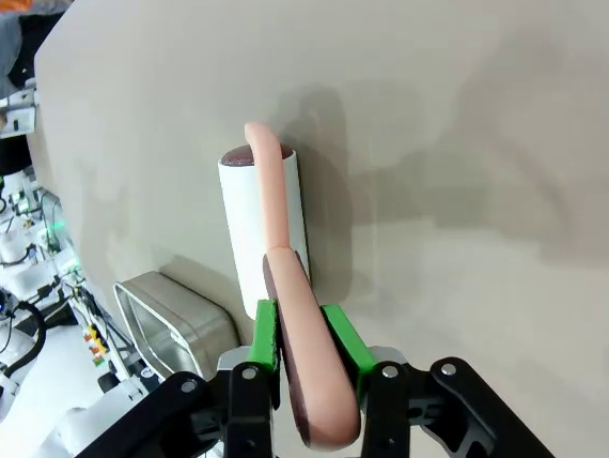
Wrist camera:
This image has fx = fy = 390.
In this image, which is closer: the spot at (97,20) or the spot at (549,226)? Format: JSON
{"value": "spot at (549,226)"}
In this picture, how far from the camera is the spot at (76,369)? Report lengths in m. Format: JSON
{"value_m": 3.024}
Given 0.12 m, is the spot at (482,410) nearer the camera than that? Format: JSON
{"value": true}
